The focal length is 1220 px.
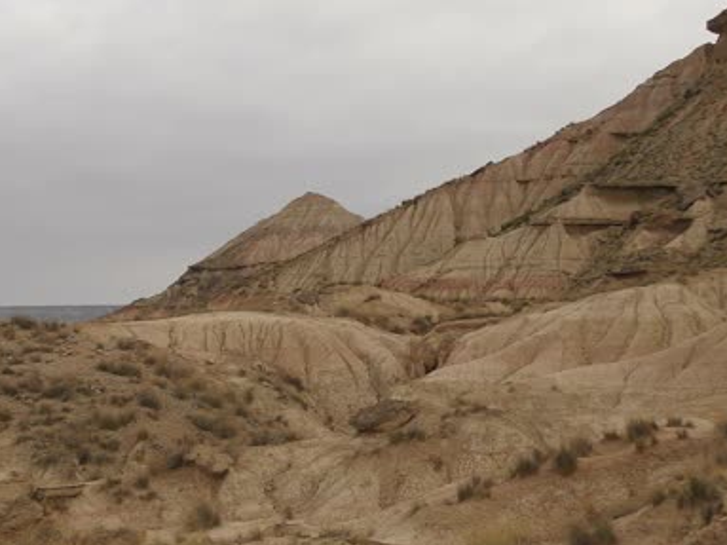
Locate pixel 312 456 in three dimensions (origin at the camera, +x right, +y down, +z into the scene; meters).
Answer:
(-1.24, 4.43, 29.33)

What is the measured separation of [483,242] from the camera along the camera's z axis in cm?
8008

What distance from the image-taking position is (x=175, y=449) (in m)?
30.7

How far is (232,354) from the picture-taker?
166 feet

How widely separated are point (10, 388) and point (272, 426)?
7712mm

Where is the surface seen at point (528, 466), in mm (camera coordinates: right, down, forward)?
(2987, 3507, 22243)

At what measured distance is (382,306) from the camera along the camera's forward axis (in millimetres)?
68475

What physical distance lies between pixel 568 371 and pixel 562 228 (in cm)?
3723

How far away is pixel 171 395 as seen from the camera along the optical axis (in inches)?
1409

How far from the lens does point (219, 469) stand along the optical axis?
2897 cm

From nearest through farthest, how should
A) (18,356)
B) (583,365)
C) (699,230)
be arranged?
(18,356) < (583,365) < (699,230)

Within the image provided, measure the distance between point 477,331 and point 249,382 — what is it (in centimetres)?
1646

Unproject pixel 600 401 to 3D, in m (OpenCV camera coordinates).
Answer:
(6.17, 3.36, 32.04)

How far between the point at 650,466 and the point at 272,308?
136ft

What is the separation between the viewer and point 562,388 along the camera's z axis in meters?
33.6

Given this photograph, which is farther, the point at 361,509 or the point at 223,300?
the point at 223,300

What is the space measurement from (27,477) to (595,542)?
16.2m

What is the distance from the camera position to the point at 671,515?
58.8ft

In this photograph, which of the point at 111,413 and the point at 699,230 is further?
the point at 699,230

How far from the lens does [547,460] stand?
2251 centimetres

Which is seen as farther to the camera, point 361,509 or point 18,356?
point 18,356

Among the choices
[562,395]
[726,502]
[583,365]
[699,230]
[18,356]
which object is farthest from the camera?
[699,230]

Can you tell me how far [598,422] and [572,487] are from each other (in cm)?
729
